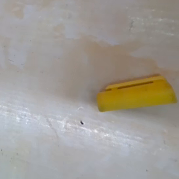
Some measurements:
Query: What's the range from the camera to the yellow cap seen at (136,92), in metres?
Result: 0.128 metres.
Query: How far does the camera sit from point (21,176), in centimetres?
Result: 16.3 centimetres.
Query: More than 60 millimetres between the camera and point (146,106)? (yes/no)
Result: Yes.
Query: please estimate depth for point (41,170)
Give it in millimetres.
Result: 160 millimetres.
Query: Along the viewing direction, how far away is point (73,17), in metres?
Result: 0.127 metres.
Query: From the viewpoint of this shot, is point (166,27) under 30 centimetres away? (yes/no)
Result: Yes.
